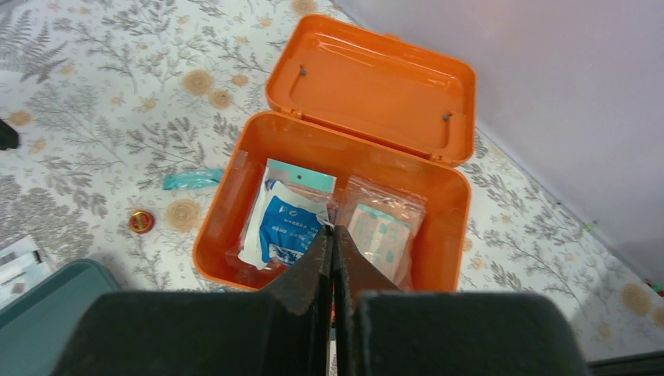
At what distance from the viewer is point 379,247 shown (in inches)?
14.57

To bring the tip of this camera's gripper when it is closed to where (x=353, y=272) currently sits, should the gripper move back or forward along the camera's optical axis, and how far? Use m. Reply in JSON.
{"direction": "back", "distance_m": 0.059}

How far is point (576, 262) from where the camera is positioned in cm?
44.0

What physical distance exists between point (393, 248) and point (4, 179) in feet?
1.47

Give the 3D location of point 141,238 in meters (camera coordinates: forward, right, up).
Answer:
(0.382, -0.220, -0.053)

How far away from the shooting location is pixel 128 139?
41.6 centimetres

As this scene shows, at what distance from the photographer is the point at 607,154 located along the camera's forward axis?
1.224 feet

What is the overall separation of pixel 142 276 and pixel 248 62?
0.31 m

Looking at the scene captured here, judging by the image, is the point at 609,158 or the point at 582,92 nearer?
the point at 582,92

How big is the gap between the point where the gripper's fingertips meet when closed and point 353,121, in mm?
210

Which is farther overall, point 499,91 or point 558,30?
point 499,91

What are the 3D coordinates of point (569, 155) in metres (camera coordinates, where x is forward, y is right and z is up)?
(0.409, 0.286, 0.044)

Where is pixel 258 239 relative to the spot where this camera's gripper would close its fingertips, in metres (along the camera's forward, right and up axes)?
(0.003, -0.034, -0.003)

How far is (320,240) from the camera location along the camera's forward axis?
0.400ft

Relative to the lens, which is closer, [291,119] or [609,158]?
[291,119]

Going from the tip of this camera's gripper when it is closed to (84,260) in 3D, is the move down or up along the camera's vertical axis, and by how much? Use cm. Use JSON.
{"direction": "down", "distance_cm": 5.2}

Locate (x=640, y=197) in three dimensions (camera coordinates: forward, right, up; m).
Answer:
(0.380, 0.346, -0.007)

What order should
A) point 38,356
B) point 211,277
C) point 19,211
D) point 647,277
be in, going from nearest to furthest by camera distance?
point 211,277, point 38,356, point 19,211, point 647,277

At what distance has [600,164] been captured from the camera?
0.39m

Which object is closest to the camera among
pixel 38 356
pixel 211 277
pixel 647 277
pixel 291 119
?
pixel 211 277

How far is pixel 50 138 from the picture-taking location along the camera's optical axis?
1.323 feet

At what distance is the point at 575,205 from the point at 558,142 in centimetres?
10.5

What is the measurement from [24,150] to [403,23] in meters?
0.50

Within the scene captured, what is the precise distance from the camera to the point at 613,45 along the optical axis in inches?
11.85

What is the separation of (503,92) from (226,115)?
353mm

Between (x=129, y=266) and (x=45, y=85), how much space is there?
262mm

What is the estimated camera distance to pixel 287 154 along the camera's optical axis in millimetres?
376
